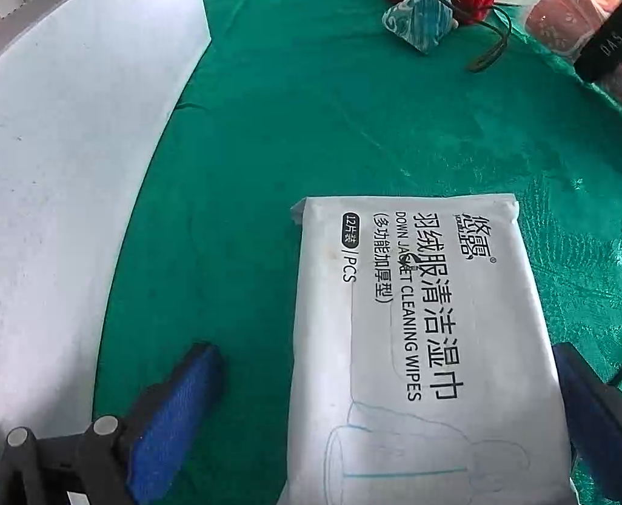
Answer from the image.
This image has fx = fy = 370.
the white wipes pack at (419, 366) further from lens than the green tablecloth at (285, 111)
No

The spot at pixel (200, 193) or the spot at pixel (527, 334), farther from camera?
The spot at pixel (200, 193) lies farther out.

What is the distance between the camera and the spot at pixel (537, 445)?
It's about 0.070 metres away.

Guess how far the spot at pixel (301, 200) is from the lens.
Somewhere near 0.143 metres.

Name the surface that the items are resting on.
A green cloth-like surface

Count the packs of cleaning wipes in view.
One pack

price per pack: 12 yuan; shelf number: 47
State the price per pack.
The price per pack is 12 yuan.

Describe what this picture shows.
A white pack of down jacket cleaning wipes lies on a green surface near two blue-padded gripper fingers, with a few small items at the top right and a pale curved-edged object on the left.

